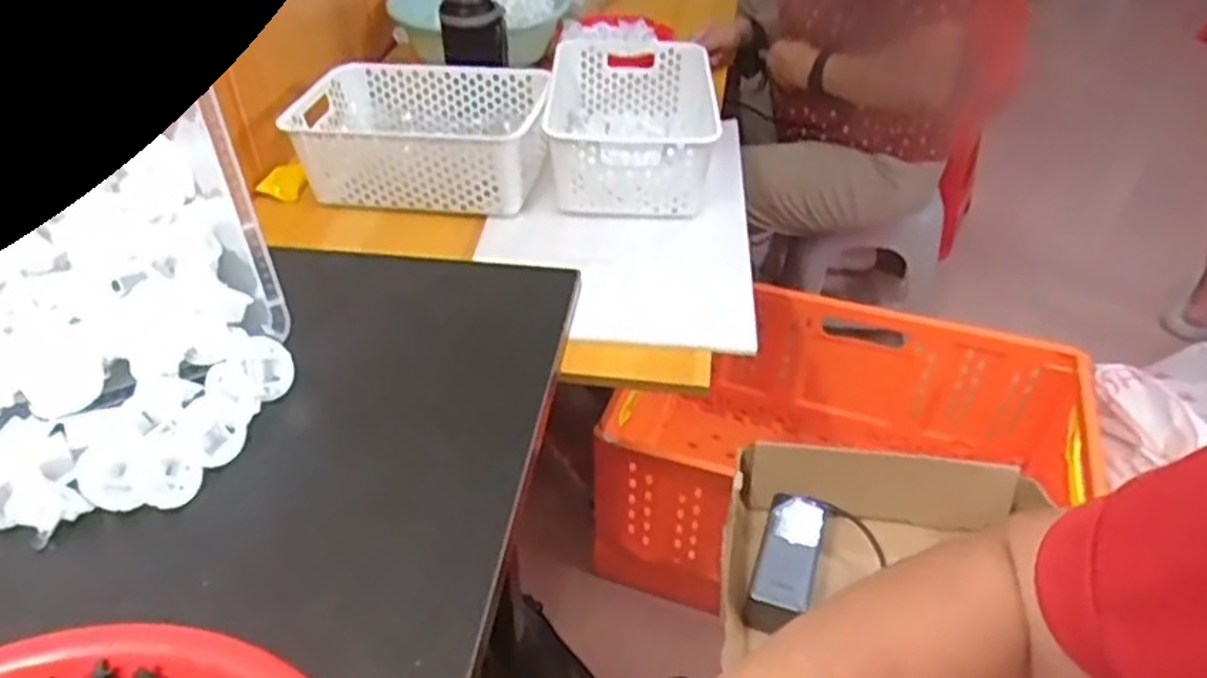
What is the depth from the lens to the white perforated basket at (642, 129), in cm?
110.6
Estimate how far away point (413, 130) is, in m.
1.029
